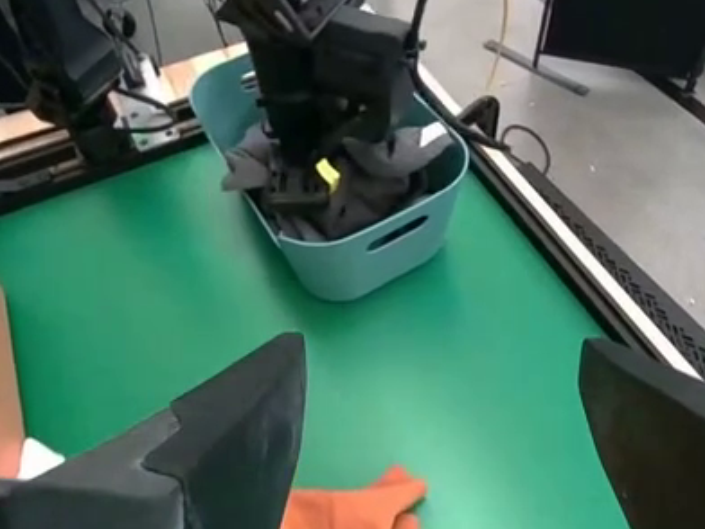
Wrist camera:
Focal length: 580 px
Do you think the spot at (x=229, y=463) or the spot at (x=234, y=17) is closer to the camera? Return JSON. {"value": "spot at (x=229, y=463)"}
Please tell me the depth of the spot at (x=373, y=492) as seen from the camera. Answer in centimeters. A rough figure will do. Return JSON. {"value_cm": 42}
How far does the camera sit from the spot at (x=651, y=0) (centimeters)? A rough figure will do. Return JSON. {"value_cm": 186}
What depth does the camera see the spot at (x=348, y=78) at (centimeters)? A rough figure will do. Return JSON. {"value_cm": 43}
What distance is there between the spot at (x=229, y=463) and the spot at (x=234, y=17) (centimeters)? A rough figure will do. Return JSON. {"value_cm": 41}
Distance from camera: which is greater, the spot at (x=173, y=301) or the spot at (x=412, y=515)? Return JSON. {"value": "spot at (x=173, y=301)"}
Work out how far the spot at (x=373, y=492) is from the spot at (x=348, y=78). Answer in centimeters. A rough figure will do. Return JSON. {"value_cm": 30}
